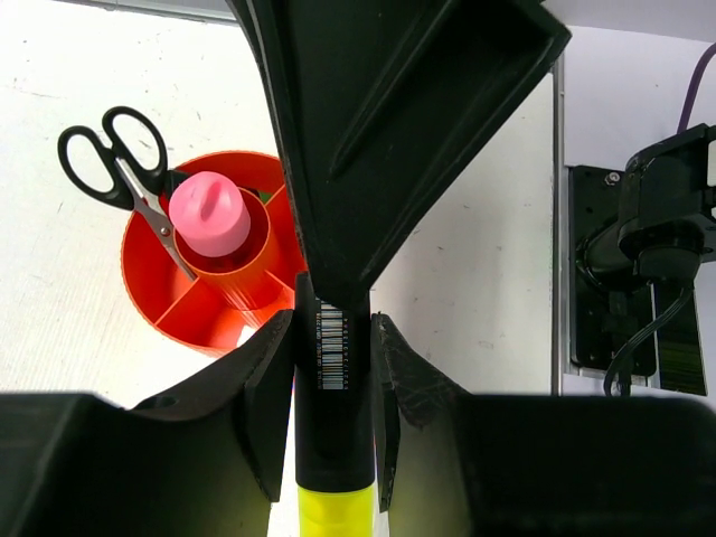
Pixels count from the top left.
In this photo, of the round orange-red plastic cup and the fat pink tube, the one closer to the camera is the fat pink tube.
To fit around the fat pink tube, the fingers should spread 4.9 centimeters.
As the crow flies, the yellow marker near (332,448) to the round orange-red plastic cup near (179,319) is 19.4 centimeters.
